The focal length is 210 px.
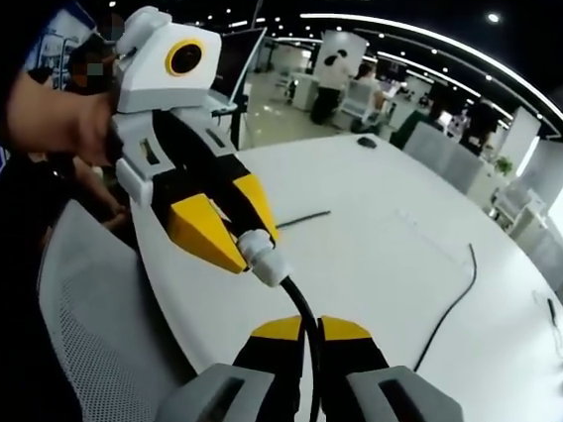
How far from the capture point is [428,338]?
254mm

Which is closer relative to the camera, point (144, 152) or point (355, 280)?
point (144, 152)

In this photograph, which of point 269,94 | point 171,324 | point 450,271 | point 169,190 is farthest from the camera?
point 269,94

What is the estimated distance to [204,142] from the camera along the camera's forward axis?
12.7cm

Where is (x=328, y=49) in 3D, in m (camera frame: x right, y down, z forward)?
(1.038, -4.063, 3.989)

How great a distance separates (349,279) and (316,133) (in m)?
3.01

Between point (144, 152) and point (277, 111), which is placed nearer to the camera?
point (144, 152)

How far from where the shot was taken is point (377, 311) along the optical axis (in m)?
0.30

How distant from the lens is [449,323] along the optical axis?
0.894 ft

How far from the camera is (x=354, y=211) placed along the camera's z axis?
0.49 metres

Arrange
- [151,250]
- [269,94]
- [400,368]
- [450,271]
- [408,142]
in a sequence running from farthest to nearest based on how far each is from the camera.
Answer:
[269,94] → [408,142] → [450,271] → [151,250] → [400,368]

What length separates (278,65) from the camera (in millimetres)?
4624

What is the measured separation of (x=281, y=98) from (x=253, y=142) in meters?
2.26

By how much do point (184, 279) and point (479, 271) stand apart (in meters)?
0.73

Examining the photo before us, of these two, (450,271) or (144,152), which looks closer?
(144,152)

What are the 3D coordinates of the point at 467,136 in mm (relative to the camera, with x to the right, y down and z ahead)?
(2403, -1029, 1816)

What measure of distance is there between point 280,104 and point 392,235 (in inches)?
165.27

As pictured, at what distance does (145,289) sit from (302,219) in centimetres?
33.9

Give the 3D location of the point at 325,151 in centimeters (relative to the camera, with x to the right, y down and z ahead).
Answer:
(16.0, -22.3, 74.2)

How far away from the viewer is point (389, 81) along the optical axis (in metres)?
2.65

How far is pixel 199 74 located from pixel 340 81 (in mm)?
3455

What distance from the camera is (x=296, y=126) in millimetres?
3127

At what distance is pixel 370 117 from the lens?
2.55 meters
